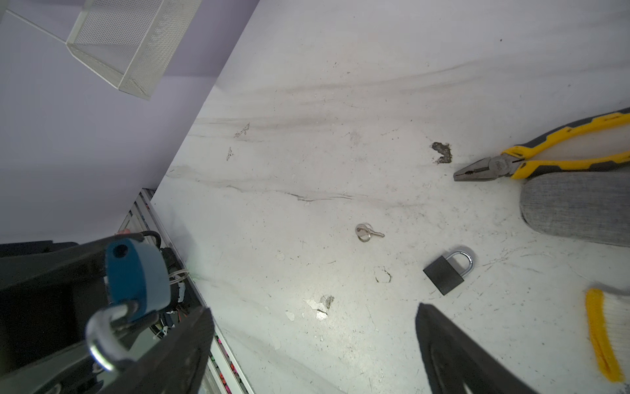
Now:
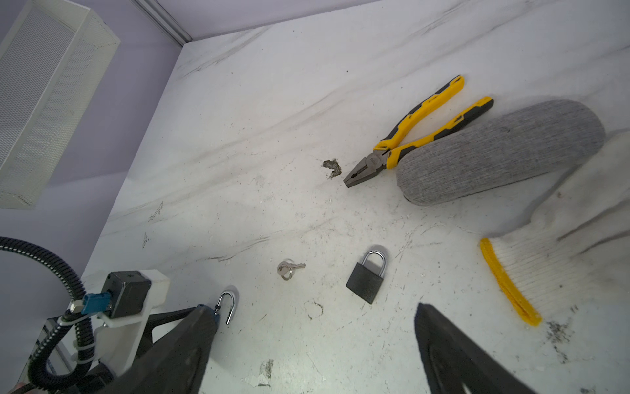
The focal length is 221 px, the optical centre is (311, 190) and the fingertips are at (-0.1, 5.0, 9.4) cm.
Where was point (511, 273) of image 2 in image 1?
[612, 331]
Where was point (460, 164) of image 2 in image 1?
[618, 212]
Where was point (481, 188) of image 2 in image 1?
[627, 245]
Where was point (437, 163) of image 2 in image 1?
[586, 200]
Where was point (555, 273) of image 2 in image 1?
out of view
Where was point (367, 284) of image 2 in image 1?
[445, 278]
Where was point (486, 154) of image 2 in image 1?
out of view
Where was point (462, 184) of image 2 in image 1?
[607, 233]
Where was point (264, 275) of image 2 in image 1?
[341, 229]
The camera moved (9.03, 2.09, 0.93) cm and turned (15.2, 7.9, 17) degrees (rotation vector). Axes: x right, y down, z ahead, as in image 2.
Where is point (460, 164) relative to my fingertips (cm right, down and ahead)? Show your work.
Match in image 1: (618, 212)
Lens distortion: small
With the camera's turn undone = (618, 212) rotated by (-15.2, -7.9, -17) degrees = (547, 189)
Disparity in x = 547 - 460 = 87 px
Pixels from centre = 547 - 311 = 236 px
Depth = (focal length * move right - pixels from centre * move ahead) / disparity = (221 * 9.03 - 236 * 0.93) / 87 = (1995.63 - 219.48) / 87 = 1776.15 / 87 = 20.4 cm
Right of the camera = (x - centre x) * depth / focal length = (460 - 311) * 20.4 / 221 = 13.8 cm
Down from the camera = (y - centre y) * depth / focal length = (164 - 190) * 20.4 / 221 = -2.4 cm
From the fingertips = (right, down, depth) - fingertips = (13.8, -2.4, 20.4) - (-0.1, 5.0, 9.4) = (13.9, -7.4, 11.0) cm
Between the fingers? no
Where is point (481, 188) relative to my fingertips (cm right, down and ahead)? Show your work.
Match in image 1: (627, 245)
Lens distortion: small
With the camera's turn undone = (627, 245) rotated by (-15.2, -7.9, -17) degrees = (569, 213)
Disparity in x = 569 - 481 = 88 px
Pixels from centre = 569 - 311 = 258 px
Depth = (focal length * move right - pixels from centre * move ahead) / disparity = (221 * 9.03 - 258 * 0.93) / 88 = (1995.63 - 239.94) / 88 = 1755.69 / 88 = 20.0 cm
Right of the camera = (x - centre x) * depth / focal length = (481 - 311) * 20.0 / 221 = 15.4 cm
Down from the camera = (y - centre y) * depth / focal length = (188 - 190) * 20.0 / 221 = -0.2 cm
From the fingertips = (right, down, depth) - fingertips = (15.4, -0.2, 20.0) - (-0.1, 5.0, 9.4) = (15.5, -5.2, 10.6) cm
Between the fingers? no
